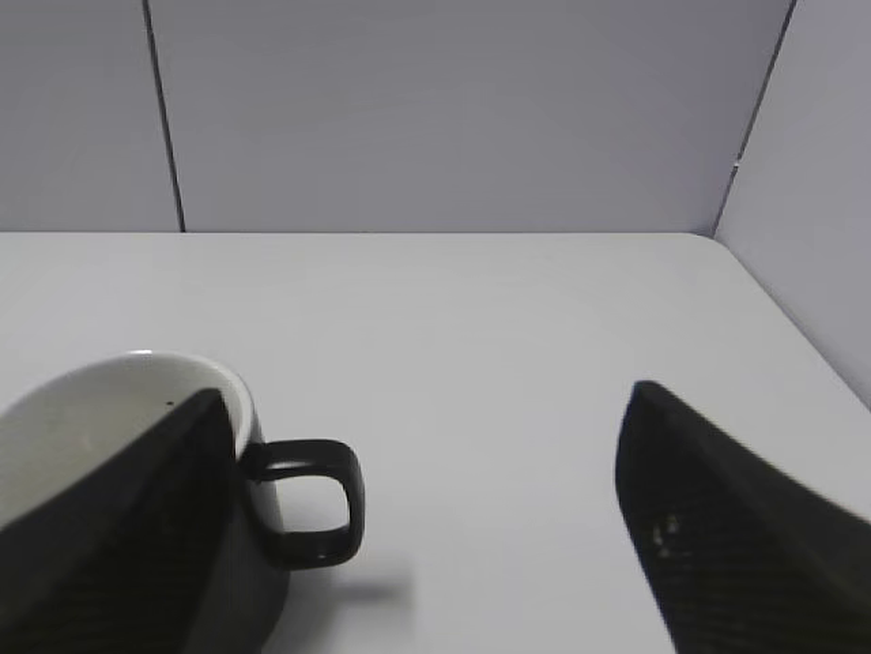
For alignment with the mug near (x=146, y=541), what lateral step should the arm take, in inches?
Looks like 1.5 in to the left.
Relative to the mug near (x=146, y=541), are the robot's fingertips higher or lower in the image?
In the image, the robot's fingertips appear higher than the mug near (x=146, y=541).
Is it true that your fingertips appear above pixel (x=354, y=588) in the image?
Yes.
